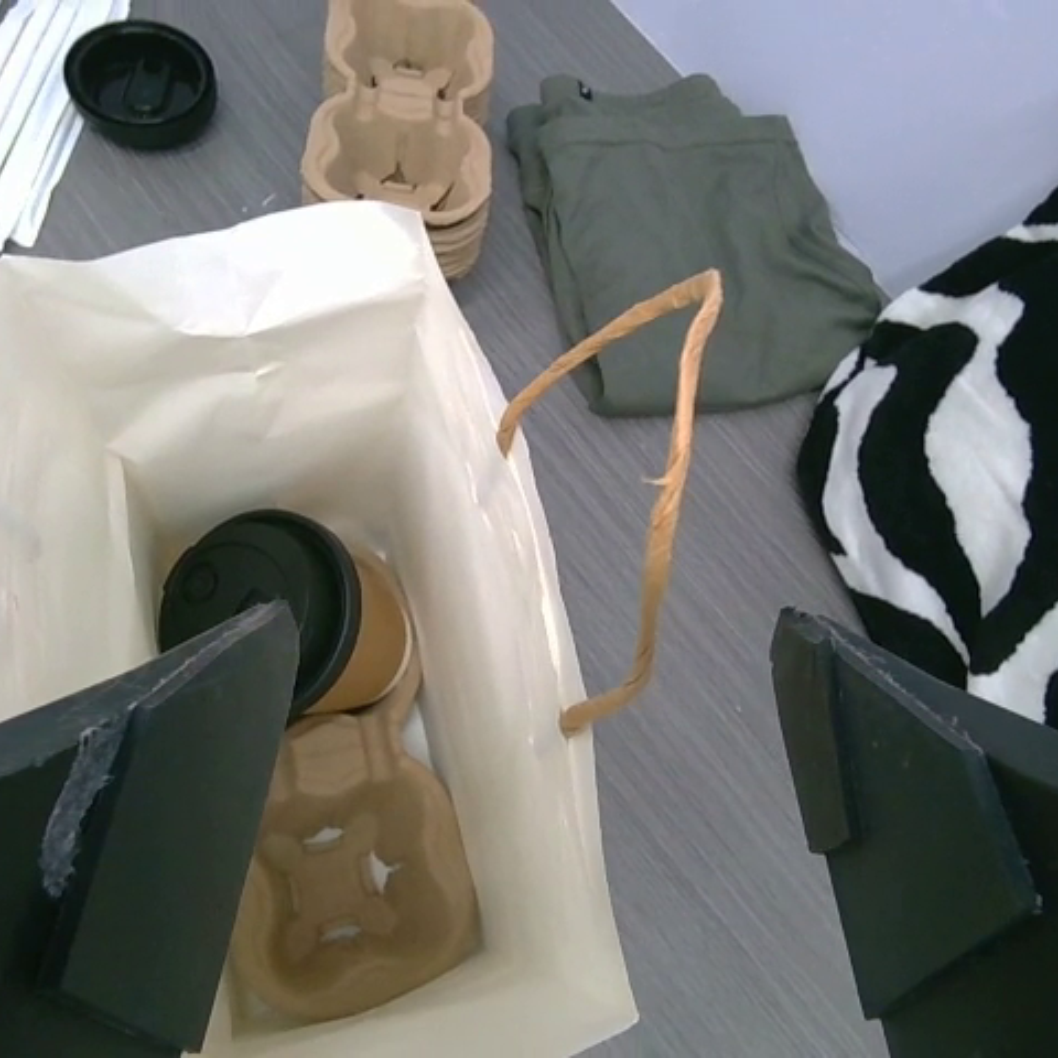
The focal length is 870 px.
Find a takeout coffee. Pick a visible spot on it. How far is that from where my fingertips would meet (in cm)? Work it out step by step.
Where the fingertips would meet: at (535, 632), depth ~ 14.9 cm
Takeout coffee: at (263, 556), depth ~ 34.3 cm
Ahead = object depth - fingertip depth = 34.3 - 14.9 = 19.4 cm
Right of the fingertips ~ -11.2 cm
Down from the fingertips ~ -0.7 cm
Total distance = sqrt(ahead**2 + right**2 + down**2) = sqrt(19.4**2 + (-11.2)**2 + (-0.7)**2) = 22.4 cm
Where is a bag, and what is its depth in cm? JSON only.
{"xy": [159, 391], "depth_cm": 27.7}
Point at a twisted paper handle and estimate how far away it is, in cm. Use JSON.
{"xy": [565, 364], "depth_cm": 20.1}
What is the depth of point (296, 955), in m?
0.381
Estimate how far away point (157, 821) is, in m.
0.100
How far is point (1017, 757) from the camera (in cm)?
8.4
